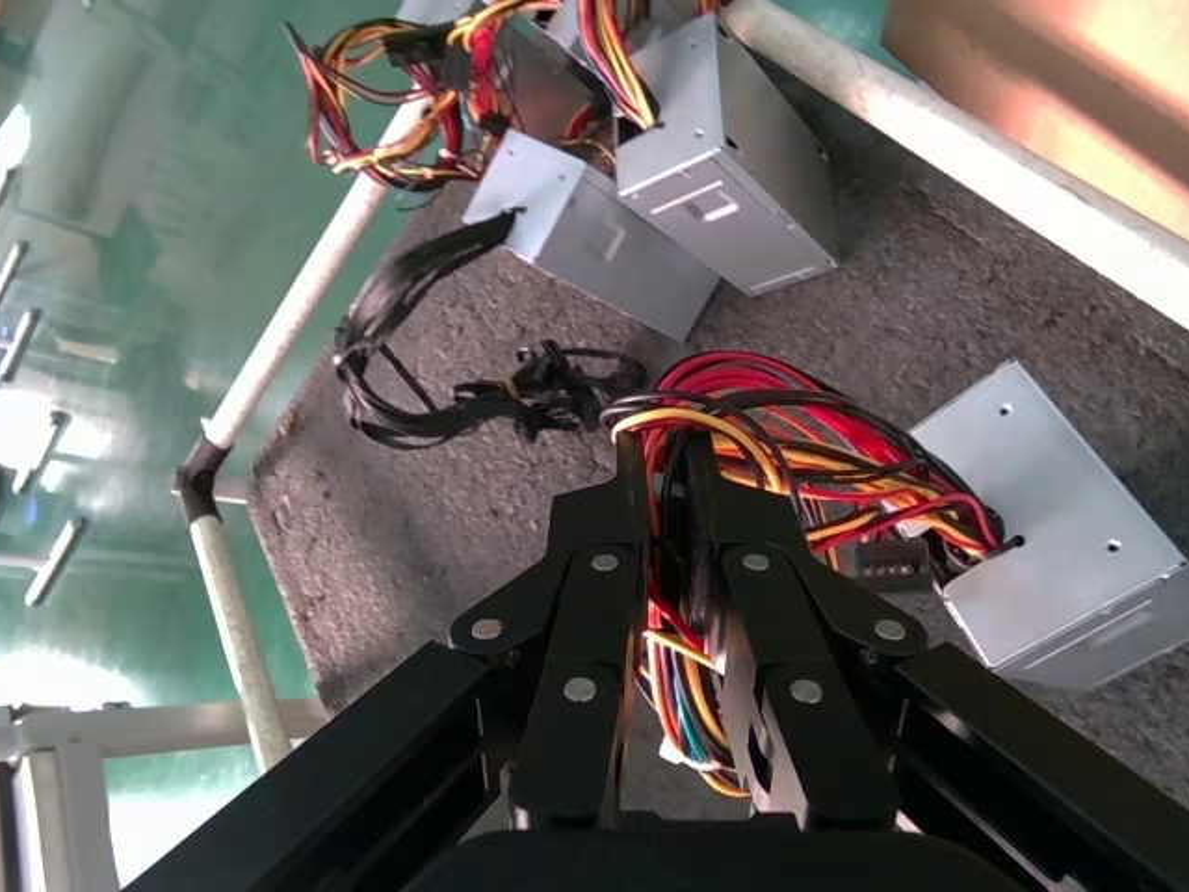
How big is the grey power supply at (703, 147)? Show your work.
Real span ≈ 16.8 cm
Opposite edges: (635, 59), (805, 278)
Apparent span = √((805 − 635)² + (278 − 59)²) = 277 px
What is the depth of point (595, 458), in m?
0.61
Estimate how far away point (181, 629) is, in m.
2.89
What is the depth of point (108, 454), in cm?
354.4
